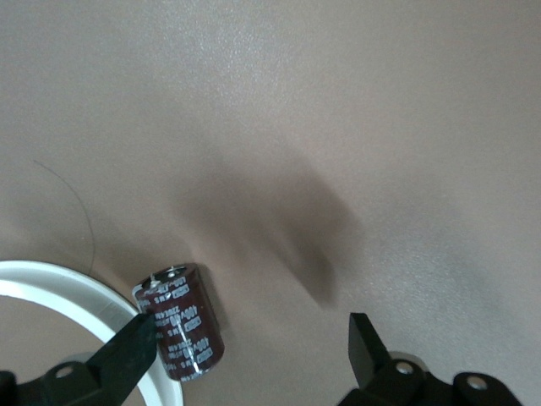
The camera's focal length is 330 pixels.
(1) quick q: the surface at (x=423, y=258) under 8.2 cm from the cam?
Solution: nope
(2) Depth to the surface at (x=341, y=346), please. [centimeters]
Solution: I'd say 17.2 cm.
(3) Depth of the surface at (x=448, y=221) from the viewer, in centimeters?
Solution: The camera is 15.6 cm from the surface at (x=448, y=221).
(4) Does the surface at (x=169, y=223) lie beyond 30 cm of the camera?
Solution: nope
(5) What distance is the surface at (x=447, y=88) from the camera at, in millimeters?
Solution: The camera is 144 mm from the surface at (x=447, y=88).
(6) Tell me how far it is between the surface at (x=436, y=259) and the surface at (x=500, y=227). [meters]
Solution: My estimate is 0.033 m.
